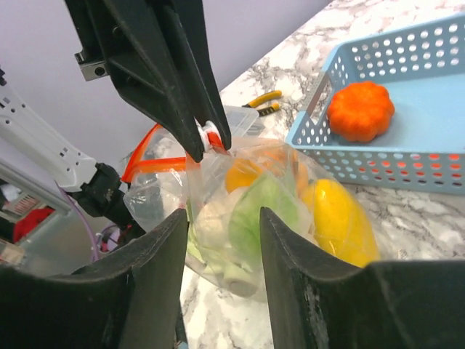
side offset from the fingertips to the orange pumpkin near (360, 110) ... right: 170mm
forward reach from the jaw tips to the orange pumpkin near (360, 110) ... 217mm
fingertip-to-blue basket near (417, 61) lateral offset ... right: 263mm
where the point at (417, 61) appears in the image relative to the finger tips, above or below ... above
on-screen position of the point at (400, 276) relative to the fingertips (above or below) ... below
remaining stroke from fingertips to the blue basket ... 292mm
